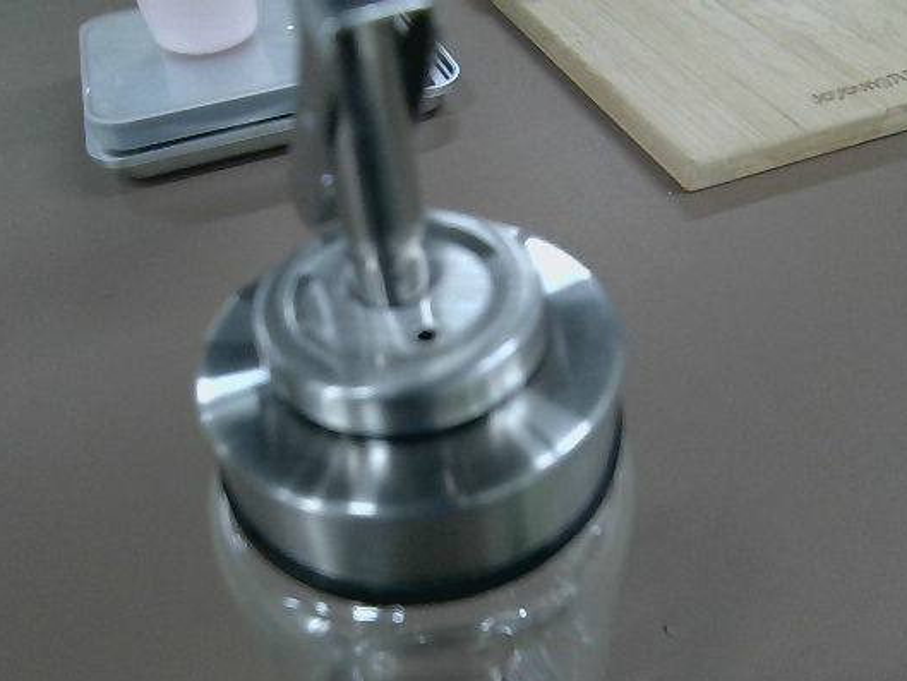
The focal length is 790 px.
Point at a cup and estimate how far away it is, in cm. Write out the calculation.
Position in the image: (189, 26)
Endpoints: (150, 27), (254, 27)
Span in pixels = 254 − 150 = 104 px
Real span ≈ 5.4 cm
Distance = focal length × real span ÷ span in pixels = 790 × 5.4 ÷ 104 = 41.0 cm
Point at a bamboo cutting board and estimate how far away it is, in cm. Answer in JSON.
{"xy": [732, 90], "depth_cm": 41.9}
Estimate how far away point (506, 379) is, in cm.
8.3
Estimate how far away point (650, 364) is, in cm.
31.4
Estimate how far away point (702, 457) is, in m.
0.283
